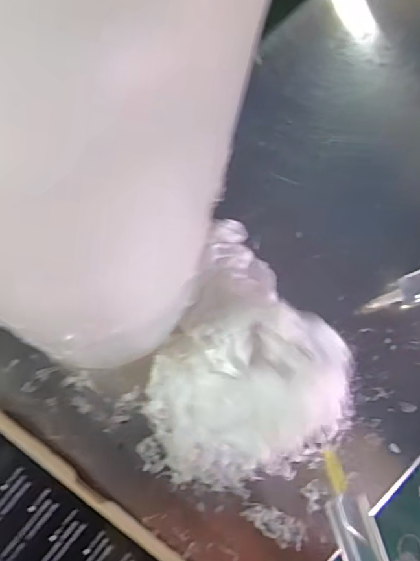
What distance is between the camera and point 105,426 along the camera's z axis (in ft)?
0.823

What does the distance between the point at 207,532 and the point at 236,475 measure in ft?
0.109

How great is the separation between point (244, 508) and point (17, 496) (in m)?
0.114

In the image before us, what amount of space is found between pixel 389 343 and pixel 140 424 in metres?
0.147

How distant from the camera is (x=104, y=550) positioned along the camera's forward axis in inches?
8.38

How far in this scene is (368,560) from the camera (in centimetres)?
18.0

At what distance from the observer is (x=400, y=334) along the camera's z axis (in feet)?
0.928

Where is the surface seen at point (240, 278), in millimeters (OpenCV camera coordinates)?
(15, 3, 250)

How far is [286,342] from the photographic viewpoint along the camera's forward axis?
231 millimetres

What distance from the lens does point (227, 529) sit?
24.2 cm

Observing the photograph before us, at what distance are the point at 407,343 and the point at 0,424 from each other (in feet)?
0.723

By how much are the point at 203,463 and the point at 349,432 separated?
0.271 ft

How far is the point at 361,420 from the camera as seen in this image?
266 millimetres

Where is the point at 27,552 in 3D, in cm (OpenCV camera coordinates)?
(-8.4, 12.7, 20.9)

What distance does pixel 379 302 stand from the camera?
0.279 meters

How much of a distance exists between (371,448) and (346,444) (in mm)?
14

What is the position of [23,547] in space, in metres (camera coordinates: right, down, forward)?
(-0.086, 0.124, 0.209)

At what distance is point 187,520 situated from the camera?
0.242 meters
